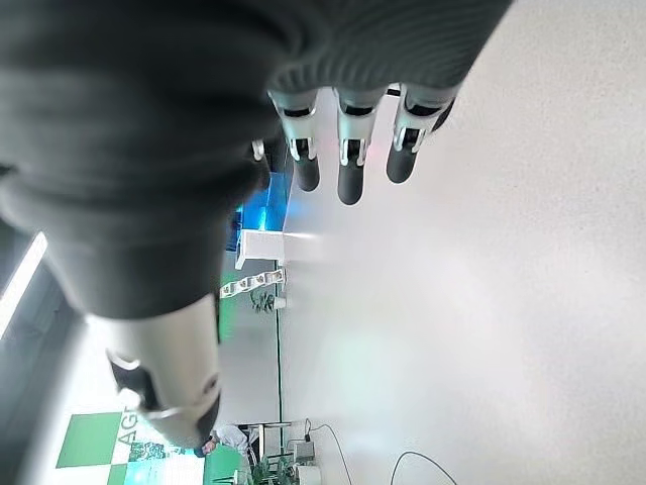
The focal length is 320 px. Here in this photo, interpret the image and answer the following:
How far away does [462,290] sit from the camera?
3.057 ft

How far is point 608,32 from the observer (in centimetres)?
56.6

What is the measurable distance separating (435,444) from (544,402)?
47.5cm

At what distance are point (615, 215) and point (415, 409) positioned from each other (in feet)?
2.877

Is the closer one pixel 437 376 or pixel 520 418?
pixel 520 418

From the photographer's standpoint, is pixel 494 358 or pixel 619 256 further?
pixel 494 358

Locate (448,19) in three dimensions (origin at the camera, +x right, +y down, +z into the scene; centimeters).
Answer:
(2.9, -4.9, 6.5)

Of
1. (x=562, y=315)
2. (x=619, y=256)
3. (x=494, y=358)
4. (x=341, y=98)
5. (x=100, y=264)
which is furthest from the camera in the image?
(x=494, y=358)

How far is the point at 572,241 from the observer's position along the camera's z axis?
2.064 feet

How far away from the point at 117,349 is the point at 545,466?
2.964 ft

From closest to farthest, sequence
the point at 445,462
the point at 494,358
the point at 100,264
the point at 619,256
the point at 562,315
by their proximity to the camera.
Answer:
the point at 100,264, the point at 619,256, the point at 562,315, the point at 494,358, the point at 445,462

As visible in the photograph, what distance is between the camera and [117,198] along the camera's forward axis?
0.052m

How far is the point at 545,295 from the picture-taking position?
2.240 feet

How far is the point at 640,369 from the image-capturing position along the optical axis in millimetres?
512

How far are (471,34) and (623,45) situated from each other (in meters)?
0.769

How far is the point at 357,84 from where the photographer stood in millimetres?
80

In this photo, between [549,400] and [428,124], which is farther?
[549,400]

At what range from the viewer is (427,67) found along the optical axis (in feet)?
0.249

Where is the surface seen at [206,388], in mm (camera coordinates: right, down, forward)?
(-24, 30, 73)

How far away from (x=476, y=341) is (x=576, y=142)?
0.520 metres

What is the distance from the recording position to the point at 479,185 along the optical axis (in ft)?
2.877

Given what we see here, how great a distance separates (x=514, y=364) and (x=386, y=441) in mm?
830

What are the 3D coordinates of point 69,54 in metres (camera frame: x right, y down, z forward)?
(-0.033, -0.028, 0.044)
